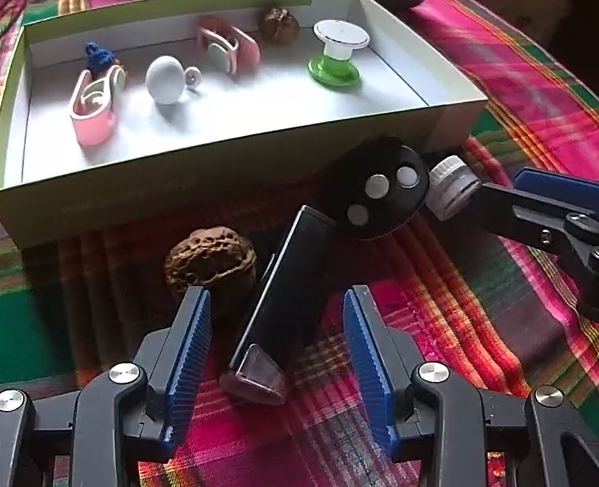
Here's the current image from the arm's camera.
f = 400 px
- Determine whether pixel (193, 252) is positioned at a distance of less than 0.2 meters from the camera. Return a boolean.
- true
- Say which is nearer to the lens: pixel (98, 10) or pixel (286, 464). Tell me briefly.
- Looks like pixel (286, 464).
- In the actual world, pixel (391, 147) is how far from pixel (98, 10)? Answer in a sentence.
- They're about 0.192 meters apart.
